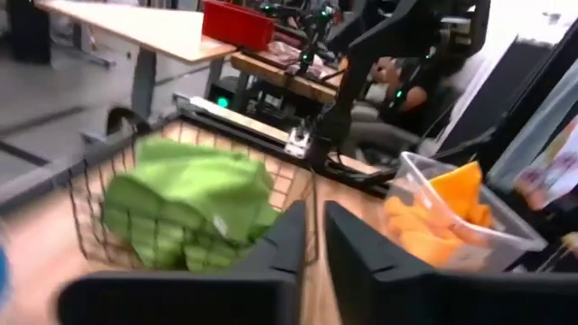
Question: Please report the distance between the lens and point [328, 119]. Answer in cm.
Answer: About 69.9 centimetres

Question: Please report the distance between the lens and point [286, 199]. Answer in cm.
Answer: About 61.1 centimetres

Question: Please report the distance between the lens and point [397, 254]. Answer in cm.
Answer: About 6.7 centimetres

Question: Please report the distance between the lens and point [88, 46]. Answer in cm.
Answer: About 327.6 centimetres

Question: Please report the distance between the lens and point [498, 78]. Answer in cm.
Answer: About 312.9 centimetres

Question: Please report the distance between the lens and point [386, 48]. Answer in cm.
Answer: About 30.1 centimetres

